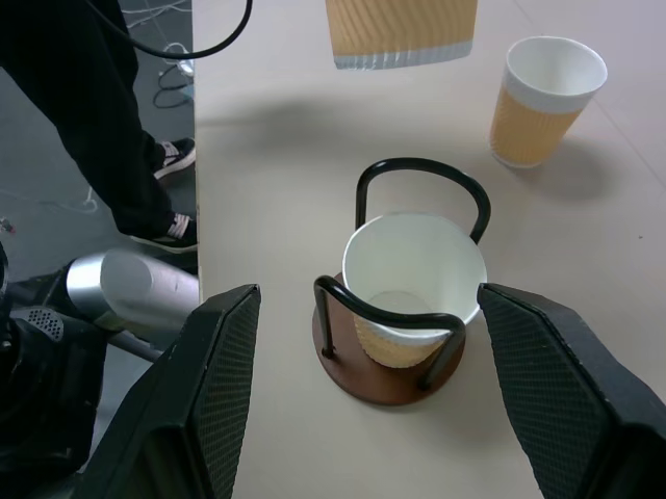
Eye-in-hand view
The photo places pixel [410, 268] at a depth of 10.5 inches.
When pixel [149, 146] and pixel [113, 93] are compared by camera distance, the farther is pixel [149, 146].
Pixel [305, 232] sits 13.3 inches from the camera.
